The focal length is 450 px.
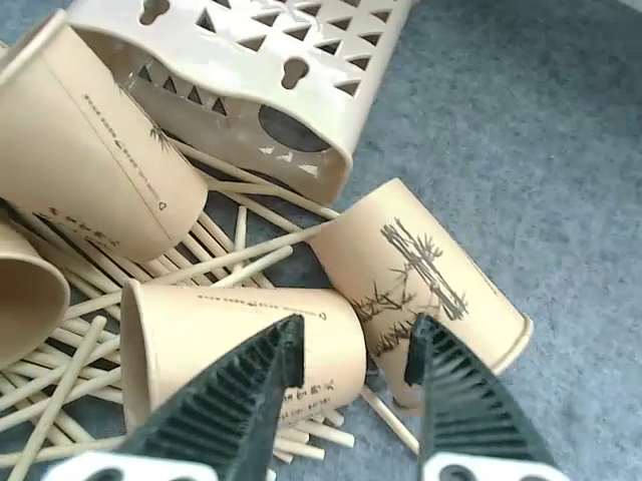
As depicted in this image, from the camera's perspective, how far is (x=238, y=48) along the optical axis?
0.664 feet

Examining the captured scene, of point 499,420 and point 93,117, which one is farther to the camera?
point 93,117

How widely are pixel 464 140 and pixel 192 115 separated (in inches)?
6.73

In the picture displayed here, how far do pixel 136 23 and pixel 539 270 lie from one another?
0.821ft

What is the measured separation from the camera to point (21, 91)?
0.149 m

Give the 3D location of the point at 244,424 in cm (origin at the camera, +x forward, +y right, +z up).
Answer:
(8.8, -1.7, -3.5)

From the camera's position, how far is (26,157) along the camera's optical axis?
6.27 inches

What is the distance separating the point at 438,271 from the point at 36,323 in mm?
184

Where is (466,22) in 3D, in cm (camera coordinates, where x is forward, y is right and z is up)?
(32.2, 9.5, 15.5)

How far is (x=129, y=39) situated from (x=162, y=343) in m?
0.131

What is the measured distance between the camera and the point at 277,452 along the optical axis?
0.727 feet

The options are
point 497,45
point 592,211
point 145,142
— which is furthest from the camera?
point 497,45

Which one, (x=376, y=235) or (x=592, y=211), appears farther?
(x=592, y=211)

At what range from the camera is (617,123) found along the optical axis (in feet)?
1.041

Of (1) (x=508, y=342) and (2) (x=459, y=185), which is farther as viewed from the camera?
(2) (x=459, y=185)

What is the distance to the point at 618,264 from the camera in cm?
28.5

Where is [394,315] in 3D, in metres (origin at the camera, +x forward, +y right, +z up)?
(0.190, 0.026, -0.031)

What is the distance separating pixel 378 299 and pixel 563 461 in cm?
15.1

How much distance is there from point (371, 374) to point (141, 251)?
0.433 feet

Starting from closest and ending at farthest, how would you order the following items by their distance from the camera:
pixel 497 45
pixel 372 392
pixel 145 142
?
pixel 145 142, pixel 372 392, pixel 497 45

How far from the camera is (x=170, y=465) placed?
7.2 centimetres

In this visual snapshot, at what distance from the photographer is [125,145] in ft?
0.591

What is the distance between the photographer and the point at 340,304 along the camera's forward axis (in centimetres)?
19.9
